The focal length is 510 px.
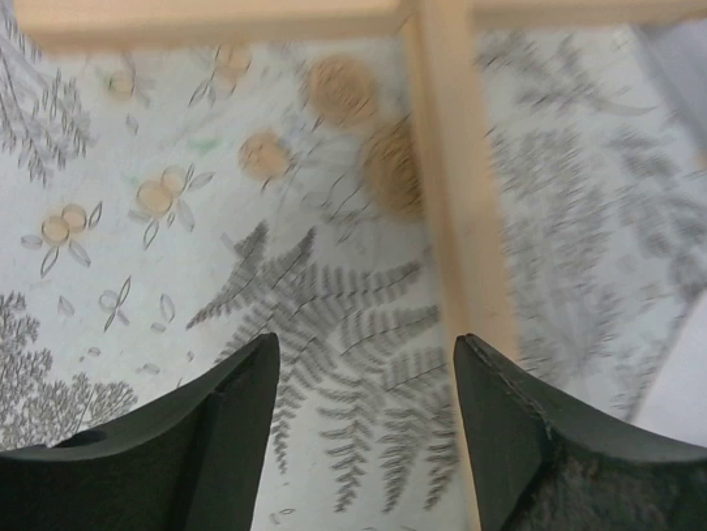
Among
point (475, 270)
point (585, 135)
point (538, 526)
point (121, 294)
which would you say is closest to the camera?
point (538, 526)

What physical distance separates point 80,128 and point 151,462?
0.16 m

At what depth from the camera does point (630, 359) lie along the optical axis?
0.22 metres

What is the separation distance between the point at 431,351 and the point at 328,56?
12.5 centimetres

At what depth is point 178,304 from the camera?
7.68 inches

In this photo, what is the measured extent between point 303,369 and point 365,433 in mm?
37

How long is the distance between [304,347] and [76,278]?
8.8cm

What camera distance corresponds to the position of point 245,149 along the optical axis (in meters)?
0.20

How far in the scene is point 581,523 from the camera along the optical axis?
0.197ft

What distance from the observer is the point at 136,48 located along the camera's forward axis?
19.2cm

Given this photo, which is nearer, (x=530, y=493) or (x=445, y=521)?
(x=530, y=493)

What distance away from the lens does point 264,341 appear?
13.5cm

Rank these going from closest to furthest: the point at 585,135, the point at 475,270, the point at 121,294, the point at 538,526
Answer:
1. the point at 538,526
2. the point at 475,270
3. the point at 121,294
4. the point at 585,135

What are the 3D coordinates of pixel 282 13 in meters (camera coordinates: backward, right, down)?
(-0.180, -0.025, -0.088)

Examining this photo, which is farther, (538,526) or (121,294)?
(121,294)

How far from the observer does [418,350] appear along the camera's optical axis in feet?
0.69

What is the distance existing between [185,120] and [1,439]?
135 millimetres

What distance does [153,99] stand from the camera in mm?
193

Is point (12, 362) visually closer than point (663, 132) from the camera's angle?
Yes

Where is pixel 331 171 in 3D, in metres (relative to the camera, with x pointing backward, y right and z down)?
(-0.203, -0.008, -0.037)

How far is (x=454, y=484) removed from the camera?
0.694 feet

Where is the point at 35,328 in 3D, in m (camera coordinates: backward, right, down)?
(-0.188, -0.116, 0.023)

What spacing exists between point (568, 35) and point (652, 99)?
0.160 ft
